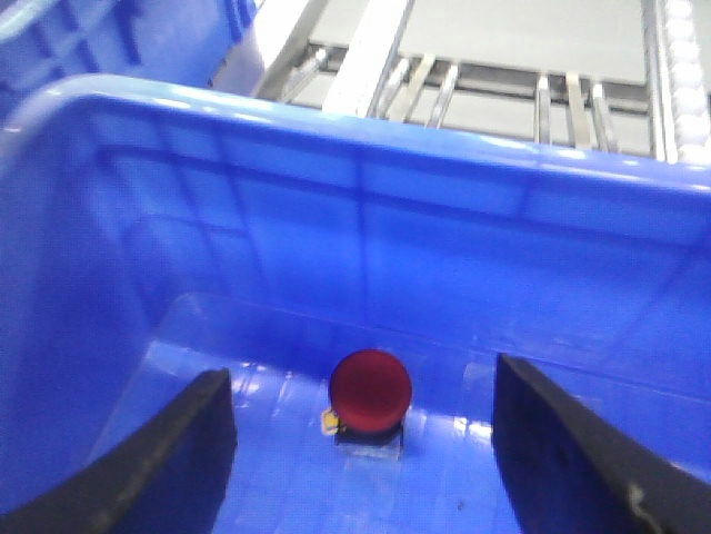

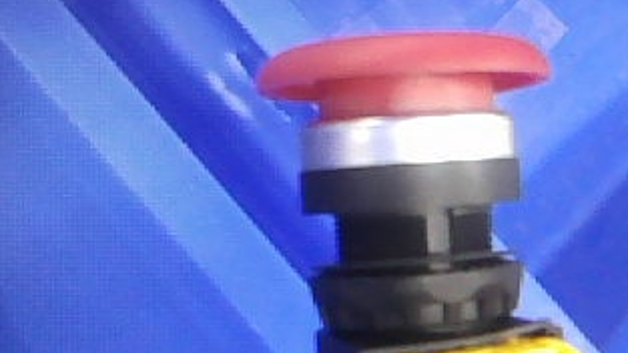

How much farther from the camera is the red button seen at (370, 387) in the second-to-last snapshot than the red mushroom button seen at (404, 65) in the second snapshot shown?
13.0 cm
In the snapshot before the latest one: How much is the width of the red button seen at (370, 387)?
3.6 cm
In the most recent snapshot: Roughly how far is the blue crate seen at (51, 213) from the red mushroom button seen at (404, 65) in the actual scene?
14.2 cm
